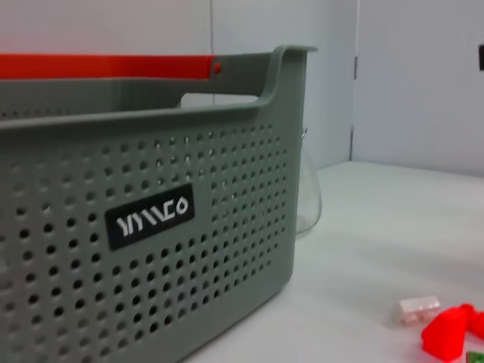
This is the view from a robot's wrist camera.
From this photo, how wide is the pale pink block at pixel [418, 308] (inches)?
approximately 0.7 inches

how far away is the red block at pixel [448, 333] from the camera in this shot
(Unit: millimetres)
approximately 288 millimetres

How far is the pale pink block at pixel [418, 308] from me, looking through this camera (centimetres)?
approximately 33.1 centimetres

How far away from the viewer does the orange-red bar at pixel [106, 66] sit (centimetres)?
approximately 48.5 centimetres

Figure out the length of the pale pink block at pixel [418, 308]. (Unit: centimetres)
approximately 3.3 centimetres

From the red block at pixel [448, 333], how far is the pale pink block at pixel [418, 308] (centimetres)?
approximately 4.3 centimetres

